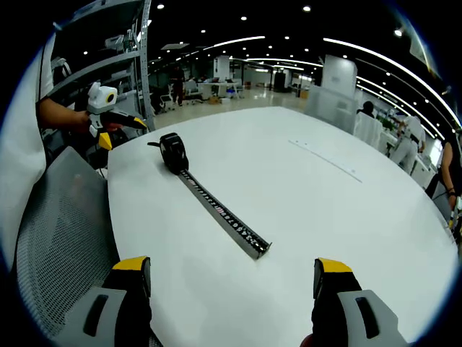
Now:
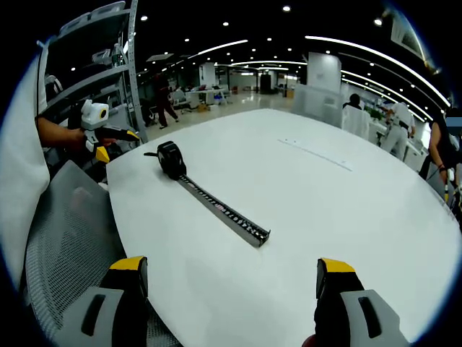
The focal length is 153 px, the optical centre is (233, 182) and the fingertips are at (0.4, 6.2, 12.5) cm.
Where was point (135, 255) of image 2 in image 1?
[136, 255]
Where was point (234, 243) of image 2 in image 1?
[233, 250]
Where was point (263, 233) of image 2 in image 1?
[263, 244]
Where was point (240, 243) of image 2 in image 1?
[238, 252]
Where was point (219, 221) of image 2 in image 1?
[218, 225]
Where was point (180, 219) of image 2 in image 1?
[177, 218]
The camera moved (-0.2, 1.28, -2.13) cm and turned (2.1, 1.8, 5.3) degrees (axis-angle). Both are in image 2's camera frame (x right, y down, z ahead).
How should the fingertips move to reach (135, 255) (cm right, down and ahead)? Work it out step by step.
In image 1: (136, 255)
Lens distortion: too large to triangulate
Depth by eye ≈ 19.6 cm
Right of the camera ≈ -16.3 cm
Down from the camera ≈ 12.1 cm
Offset = (right, down, depth) − fingertips = (-16.3, 12.1, 19.6) − (0.4, 6.2, 12.5) = (-16.7, 5.9, 7.1) cm
Between the fingers? no
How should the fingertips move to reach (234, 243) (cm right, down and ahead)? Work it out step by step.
In image 1: (233, 250)
Lens distortion: too large to triangulate
Depth by eye ≈ 21.7 cm
Right of the camera ≈ 0.3 cm
Down from the camera ≈ 9.0 cm
Offset = (right, down, depth) − fingertips = (0.3, 9.0, 21.7) − (0.4, 6.2, 12.5) = (-0.1, 2.8, 9.2) cm
Between the fingers? no
